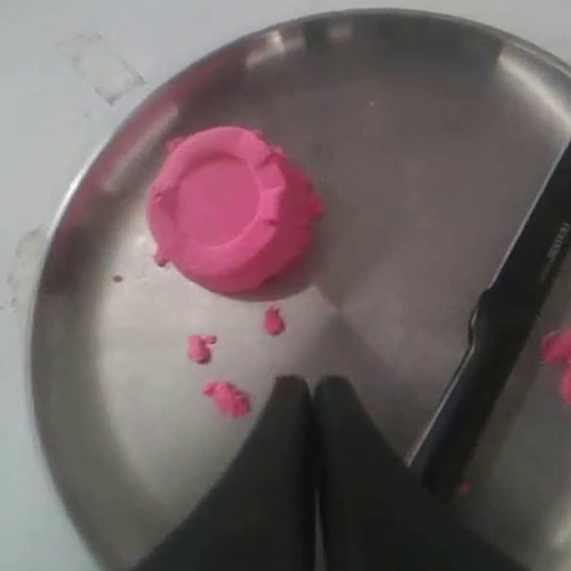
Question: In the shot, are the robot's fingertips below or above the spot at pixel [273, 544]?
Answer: Above

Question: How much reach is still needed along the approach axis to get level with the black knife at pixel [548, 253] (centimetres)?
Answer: 14.2 cm

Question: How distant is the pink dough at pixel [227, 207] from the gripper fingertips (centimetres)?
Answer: 15.0 cm

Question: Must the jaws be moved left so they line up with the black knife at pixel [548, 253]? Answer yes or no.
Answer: No

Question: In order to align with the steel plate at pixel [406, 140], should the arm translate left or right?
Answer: Right

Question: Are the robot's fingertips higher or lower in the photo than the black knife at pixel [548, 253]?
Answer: Lower

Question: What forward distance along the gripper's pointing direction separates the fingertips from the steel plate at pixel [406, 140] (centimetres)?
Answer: 18.6 cm

